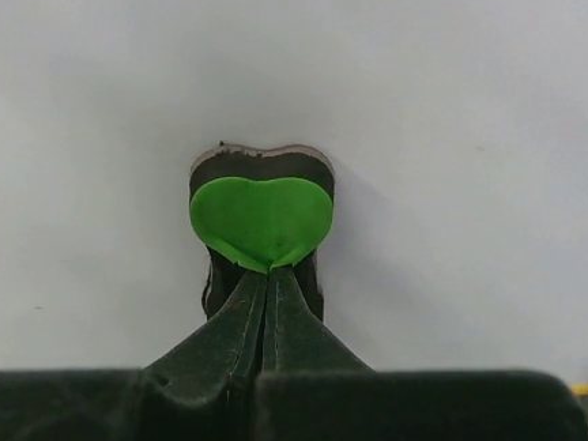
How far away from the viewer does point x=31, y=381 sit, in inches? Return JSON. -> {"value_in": 1.3}
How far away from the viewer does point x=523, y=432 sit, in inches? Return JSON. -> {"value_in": 1.2}
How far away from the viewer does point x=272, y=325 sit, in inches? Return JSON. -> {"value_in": 4.0}
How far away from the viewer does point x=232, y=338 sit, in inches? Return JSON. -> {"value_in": 3.7}
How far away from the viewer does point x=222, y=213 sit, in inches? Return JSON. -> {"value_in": 5.1}
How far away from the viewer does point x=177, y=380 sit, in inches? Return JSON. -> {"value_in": 3.0}
